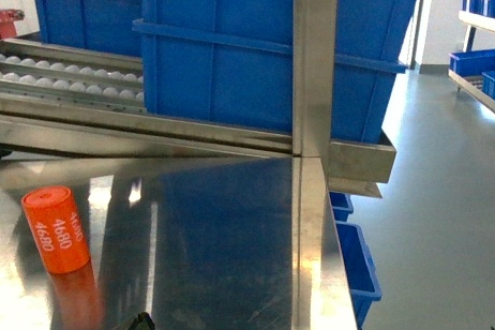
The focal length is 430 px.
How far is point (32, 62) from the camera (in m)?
1.086
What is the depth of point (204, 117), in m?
0.824
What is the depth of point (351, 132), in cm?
82.4
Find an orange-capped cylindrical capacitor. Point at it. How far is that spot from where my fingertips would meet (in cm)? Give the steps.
Where the fingertips would meet: at (321, 325), depth ≈ 10.1 cm
Orange-capped cylindrical capacitor: at (50, 208), depth ≈ 42.5 cm
Forward = object depth − fingertip depth = 42.5 − 10.1 = 32.4 cm
Right of the fingertips ≈ -23.9 cm
Down from the fingertips ≈ -4.3 cm
Total distance = √(forward² + right² + down²) = √(32.4² + (-23.9)² + (-4.3)²) = 40.5 cm
